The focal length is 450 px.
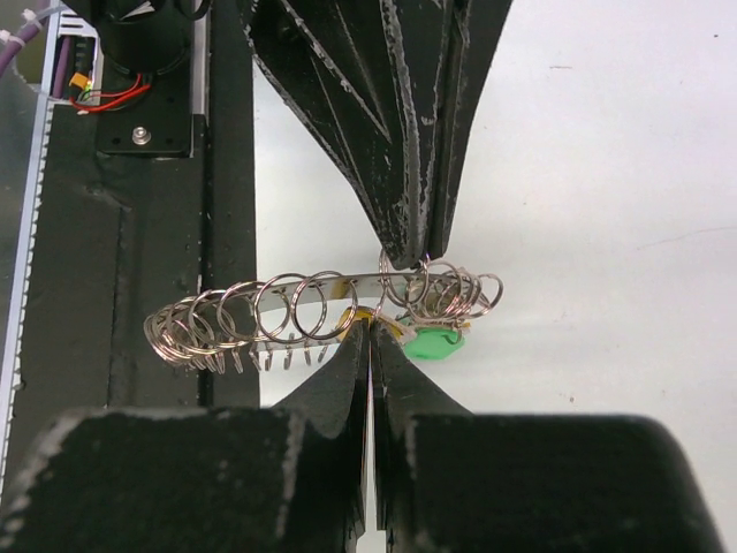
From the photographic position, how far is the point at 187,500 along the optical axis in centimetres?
3.1

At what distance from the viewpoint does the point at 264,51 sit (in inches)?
5.00

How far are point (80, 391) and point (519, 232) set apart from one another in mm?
371

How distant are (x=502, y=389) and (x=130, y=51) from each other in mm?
396

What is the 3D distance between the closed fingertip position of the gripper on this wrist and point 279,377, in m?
0.207

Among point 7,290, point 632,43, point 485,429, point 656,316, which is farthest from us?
point 632,43

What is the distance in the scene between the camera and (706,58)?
1.662ft

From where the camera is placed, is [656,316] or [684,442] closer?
[684,442]

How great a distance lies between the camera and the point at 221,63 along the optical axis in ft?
1.336

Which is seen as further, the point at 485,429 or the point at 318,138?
the point at 318,138

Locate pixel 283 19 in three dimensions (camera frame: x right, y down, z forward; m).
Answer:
(-0.024, -0.070, 0.120)

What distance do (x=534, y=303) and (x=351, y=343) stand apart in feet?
1.005

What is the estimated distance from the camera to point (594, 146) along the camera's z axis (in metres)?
0.446

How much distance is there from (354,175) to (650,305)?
38.2 cm

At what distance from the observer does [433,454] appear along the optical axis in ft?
0.107

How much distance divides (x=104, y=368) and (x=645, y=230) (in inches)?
18.89

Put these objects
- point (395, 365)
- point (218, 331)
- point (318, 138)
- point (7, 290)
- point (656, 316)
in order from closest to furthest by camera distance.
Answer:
point (395, 365), point (318, 138), point (218, 331), point (7, 290), point (656, 316)

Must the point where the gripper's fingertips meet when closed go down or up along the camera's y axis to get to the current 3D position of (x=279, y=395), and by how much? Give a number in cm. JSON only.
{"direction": "down", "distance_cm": 6.9}

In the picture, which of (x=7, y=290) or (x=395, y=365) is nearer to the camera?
(x=395, y=365)

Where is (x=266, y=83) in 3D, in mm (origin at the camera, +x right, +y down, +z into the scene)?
(-97, -177, 405)

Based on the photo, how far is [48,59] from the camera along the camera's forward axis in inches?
14.80

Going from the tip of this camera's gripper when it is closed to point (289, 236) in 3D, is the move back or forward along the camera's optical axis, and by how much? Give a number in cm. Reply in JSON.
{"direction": "forward", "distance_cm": 21.9}

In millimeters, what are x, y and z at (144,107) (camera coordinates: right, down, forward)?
(-192, -143, 373)

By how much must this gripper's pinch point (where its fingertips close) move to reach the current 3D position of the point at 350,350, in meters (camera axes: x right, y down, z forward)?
(-0.005, 0.001, -0.037)

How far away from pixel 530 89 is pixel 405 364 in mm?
435

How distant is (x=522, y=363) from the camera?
14.64 inches

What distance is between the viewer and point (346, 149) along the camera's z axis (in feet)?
0.419
